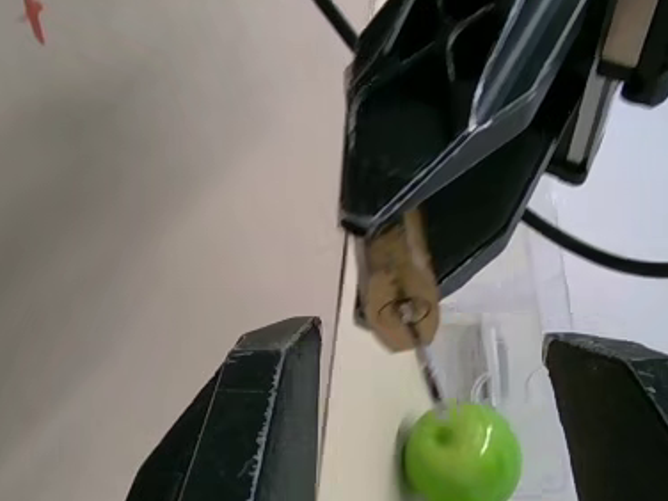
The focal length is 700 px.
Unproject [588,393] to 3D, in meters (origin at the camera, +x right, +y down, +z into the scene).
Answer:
(0.034, 0.019, 0.090)

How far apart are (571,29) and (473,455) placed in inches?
13.01

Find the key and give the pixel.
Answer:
(421,356)

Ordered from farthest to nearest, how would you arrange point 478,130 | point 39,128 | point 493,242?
1. point 39,128
2. point 493,242
3. point 478,130

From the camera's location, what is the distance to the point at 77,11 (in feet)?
0.76

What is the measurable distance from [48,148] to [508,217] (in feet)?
0.47

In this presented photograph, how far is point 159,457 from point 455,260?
64 millimetres

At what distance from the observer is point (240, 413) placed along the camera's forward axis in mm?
72

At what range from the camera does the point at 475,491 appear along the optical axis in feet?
1.28

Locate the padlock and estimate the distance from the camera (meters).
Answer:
[397, 276], 0.088 meters

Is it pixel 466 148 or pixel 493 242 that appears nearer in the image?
pixel 466 148

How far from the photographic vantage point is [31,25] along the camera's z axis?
0.21 m

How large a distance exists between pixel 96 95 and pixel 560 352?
0.18m

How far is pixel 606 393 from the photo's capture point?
0.08 meters

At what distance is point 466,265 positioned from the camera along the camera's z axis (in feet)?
0.39

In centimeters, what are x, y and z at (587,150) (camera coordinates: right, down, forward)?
(6.2, -2.4, 16.8)

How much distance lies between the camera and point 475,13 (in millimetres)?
91

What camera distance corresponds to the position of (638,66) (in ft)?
0.45

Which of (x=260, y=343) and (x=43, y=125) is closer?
(x=260, y=343)
